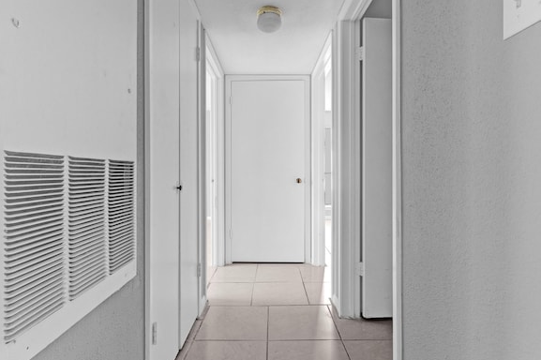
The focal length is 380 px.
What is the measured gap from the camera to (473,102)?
1079 millimetres

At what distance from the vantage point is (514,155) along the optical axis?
2.99ft

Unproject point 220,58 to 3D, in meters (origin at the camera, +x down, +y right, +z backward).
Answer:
(-1.16, -0.48, -3.69)

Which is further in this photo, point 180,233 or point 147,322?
point 180,233

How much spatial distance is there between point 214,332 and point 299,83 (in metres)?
2.81

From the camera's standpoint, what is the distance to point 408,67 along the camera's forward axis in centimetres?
147

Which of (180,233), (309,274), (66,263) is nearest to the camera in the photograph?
(66,263)

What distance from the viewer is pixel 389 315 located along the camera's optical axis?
2.55 meters

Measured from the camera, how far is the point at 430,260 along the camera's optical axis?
1329mm

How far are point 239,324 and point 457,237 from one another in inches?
67.5

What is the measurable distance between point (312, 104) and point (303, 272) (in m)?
1.78

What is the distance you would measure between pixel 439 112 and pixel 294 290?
7.60 ft

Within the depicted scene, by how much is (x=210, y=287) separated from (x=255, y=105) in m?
2.00

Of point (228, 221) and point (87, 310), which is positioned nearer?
point (87, 310)

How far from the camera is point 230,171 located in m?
4.24

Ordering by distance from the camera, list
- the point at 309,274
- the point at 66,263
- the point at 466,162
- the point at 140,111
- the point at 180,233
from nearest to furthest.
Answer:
1. the point at 66,263
2. the point at 466,162
3. the point at 140,111
4. the point at 180,233
5. the point at 309,274

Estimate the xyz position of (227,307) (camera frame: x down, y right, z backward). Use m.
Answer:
(0.94, -0.32, -2.84)

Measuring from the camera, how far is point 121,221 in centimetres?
128

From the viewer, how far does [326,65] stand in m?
3.58

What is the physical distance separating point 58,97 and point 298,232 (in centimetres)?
354

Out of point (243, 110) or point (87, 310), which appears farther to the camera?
point (243, 110)

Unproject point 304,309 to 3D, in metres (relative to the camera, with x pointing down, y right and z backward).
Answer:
(0.94, 0.24, -2.77)

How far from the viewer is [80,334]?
1023mm
